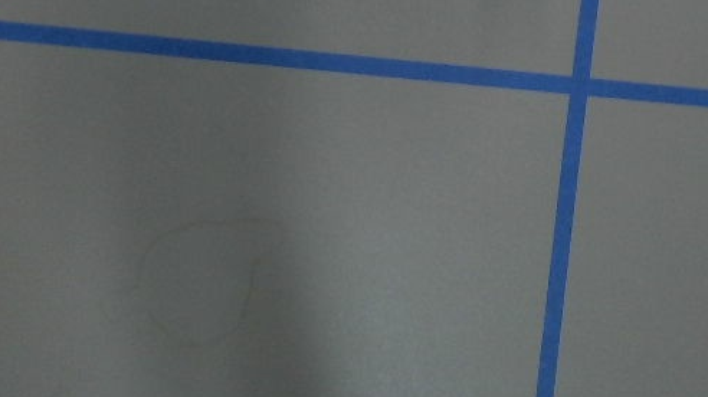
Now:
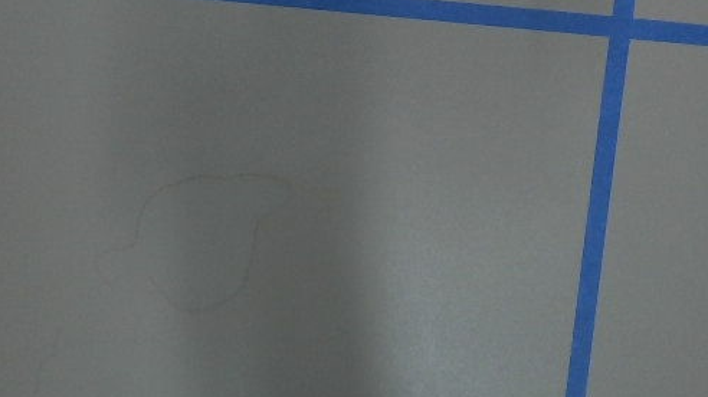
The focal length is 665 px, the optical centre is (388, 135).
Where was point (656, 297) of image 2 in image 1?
[612, 321]
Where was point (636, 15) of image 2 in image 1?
[593, 75]
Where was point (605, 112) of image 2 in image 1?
[566, 160]
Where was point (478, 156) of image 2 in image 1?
[455, 199]
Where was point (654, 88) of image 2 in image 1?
[608, 138]
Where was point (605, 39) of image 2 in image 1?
[565, 96]
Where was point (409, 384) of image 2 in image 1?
out of view
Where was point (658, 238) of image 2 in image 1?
[612, 269]
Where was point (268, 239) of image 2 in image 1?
[263, 279]
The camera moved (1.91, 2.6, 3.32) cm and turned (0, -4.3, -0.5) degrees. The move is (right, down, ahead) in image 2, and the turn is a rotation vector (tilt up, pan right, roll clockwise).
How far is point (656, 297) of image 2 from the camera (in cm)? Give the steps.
Same point in image 1: (612, 321)
Lens distortion: small
Corrected for the turn = (612, 321) rotated by (0, 4.3, 0.5) degrees = (667, 329)
Shift in y = 329 − 297 = 32 px
Pixels from centre = 329 − 135 = 194 px
Depth = (focal length × move down − pixels from centre × move ahead) / shift = (665 × 2.6 − 194 × 3.32) / 32 = (1729 − 644.08) / 32 = 1084.92 / 32 = 33.9 cm
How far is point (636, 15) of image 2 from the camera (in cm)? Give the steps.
Same point in image 1: (593, 75)
Lens distortion: small
Corrected for the turn = (593, 75) rotated by (0, 4.3, 0.5) degrees = (650, 75)
Shift in y = 75 − 15 = 60 px
Pixels from centre = 75 − 135 = -60 px
Depth = (focal length × move down − pixels from centre × move ahead) / shift = (665 × 2.6 − (-60) × 3.32) / 60 = (1729 − (-199.2)) / 60 = 1928.2 / 60 = 32.1 cm
